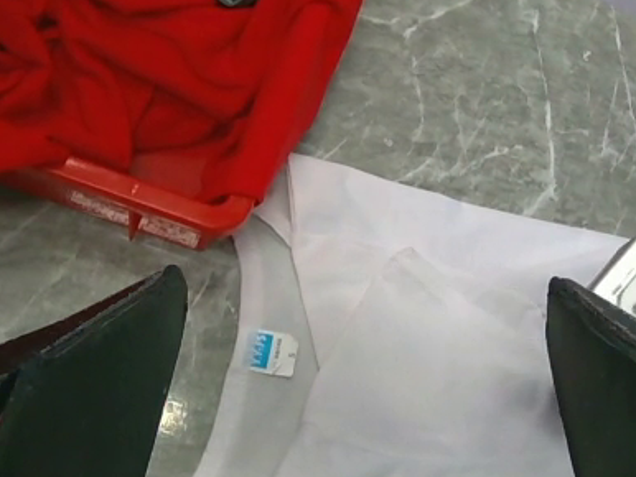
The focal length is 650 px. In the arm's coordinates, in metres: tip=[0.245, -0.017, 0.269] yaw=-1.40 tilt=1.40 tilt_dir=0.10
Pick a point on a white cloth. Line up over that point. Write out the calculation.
White cloth: pixel (401, 467)
Going straight down, the gripper lands at: (209, 448)
Offset right in the picture ≈ 0.115 m
Offset up in the picture ≈ -0.005 m
Picture right, in the arm's axes = (cos(yaw), sin(yaw)) = (cos(-1.40), sin(-1.40)) = (0.170, -0.985)
Picture up, in the arm's axes = (-sin(yaw), cos(yaw)) = (0.985, 0.170)
Move = offset right × picture right + offset up × picture up = 0.115 × (0.170, -0.985) + (-0.005) × (0.985, 0.170) = (0.015, -0.114) m
Goal = tip + move = (0.245, -0.017) + (0.015, -0.114) = (0.260, -0.131) m
Distance to move = √(0.015² + (-0.114)²) = 0.115 m
Lined up to begin with (within 0.02 m)? 0.115 ≥ 0.02, so no
